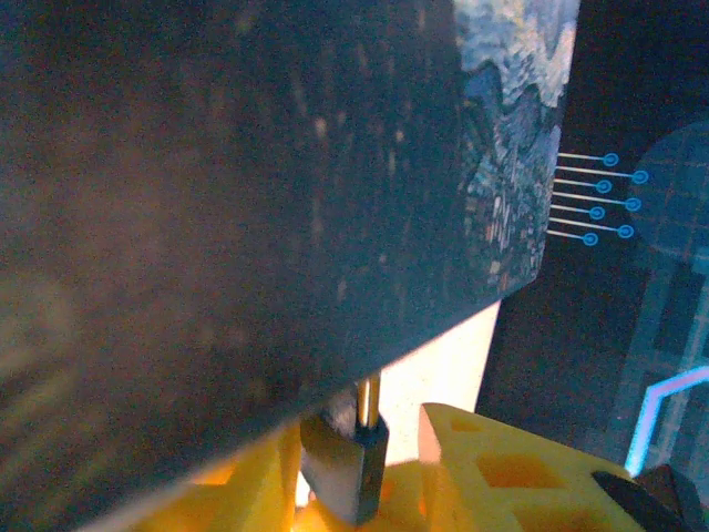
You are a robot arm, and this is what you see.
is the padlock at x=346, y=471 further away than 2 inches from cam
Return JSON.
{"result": true}
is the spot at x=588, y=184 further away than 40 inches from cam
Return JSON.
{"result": false}
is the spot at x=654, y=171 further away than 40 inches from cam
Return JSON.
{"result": false}
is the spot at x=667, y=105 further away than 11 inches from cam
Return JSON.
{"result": true}
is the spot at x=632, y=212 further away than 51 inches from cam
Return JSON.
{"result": false}
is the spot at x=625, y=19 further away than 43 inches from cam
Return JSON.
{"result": false}
